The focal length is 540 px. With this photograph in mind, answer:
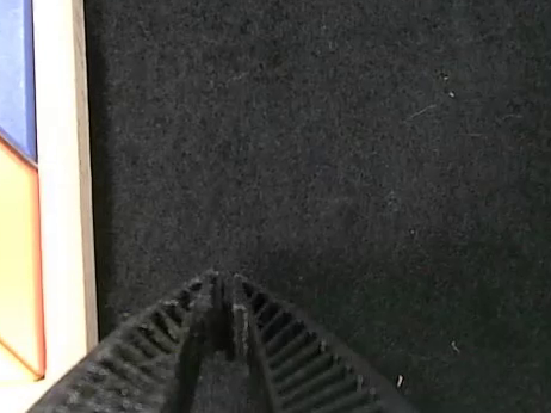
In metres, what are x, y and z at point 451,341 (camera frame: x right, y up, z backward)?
(0.044, -0.034, -0.136)

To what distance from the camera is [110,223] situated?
13.8 centimetres

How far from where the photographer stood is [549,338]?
13.6 centimetres

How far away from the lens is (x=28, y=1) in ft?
0.450

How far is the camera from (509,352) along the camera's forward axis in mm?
135

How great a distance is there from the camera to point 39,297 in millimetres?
131

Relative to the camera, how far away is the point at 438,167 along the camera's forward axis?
0.139 metres

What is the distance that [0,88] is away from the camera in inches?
5.33

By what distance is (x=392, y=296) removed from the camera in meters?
0.136

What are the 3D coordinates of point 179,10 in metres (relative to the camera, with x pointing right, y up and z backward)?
(-0.025, 0.052, -0.143)

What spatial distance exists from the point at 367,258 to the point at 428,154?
3.1 cm

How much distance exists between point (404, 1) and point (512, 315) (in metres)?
0.084

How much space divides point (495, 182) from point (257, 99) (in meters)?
0.064

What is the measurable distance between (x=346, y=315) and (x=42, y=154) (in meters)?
0.086

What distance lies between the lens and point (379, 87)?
5.55 inches

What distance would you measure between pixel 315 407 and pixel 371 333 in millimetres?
50

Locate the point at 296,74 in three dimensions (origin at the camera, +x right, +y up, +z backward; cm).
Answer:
(0.5, 3.4, -14.1)

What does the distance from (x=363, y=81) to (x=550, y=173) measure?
5.2 centimetres
